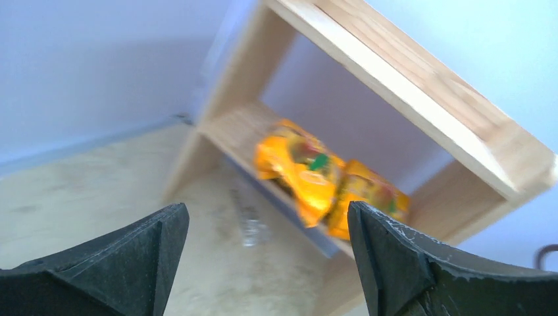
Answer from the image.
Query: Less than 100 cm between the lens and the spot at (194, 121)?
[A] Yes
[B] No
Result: A
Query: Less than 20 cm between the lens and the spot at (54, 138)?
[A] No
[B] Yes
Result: A
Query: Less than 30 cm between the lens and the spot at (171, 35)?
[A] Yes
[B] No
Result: B
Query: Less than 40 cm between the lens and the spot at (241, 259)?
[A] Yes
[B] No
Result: B
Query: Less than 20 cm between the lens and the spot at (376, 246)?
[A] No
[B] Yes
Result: B
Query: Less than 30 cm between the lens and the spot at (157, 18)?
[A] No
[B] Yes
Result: A
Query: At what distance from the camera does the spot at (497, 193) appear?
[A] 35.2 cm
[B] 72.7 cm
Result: A
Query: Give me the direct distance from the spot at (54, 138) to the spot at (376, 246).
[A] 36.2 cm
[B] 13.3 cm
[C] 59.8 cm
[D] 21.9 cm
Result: C
